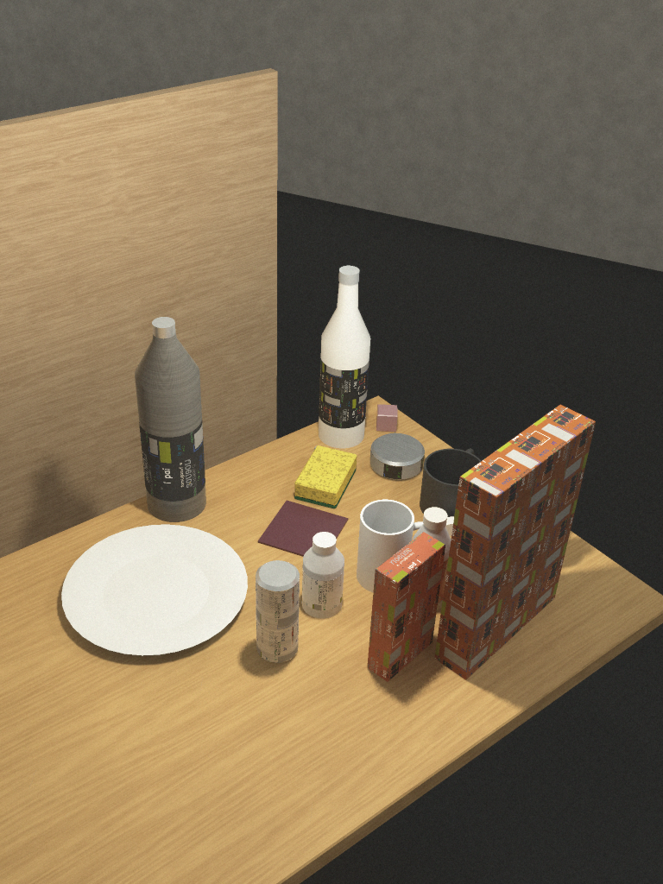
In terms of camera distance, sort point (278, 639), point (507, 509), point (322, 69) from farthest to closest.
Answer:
point (322, 69)
point (278, 639)
point (507, 509)

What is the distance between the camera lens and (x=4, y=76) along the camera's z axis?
16.123 feet

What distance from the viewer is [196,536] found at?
4.735ft

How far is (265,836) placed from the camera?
108.7 cm

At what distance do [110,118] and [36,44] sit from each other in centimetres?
363.0

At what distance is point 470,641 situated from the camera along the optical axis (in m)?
1.228

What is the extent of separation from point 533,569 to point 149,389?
0.553 meters

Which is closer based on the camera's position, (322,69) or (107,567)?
(107,567)

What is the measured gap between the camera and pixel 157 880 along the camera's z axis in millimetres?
1042

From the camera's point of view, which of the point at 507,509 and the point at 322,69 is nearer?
the point at 507,509

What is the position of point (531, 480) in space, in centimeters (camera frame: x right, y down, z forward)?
(22.5, 4.3, 114.1)

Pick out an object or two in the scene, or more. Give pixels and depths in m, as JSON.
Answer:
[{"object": "box", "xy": [405, 605], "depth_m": 1.201}, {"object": "bottle", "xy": [344, 368], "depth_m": 1.554}]

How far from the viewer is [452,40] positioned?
3.953m

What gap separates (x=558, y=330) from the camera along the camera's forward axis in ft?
12.154

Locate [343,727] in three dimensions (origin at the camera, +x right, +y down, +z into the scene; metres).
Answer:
(0.014, 0.339, 1.204)

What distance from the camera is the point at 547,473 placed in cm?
116.9

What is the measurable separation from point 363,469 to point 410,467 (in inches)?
3.16

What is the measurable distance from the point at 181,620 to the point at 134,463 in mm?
652
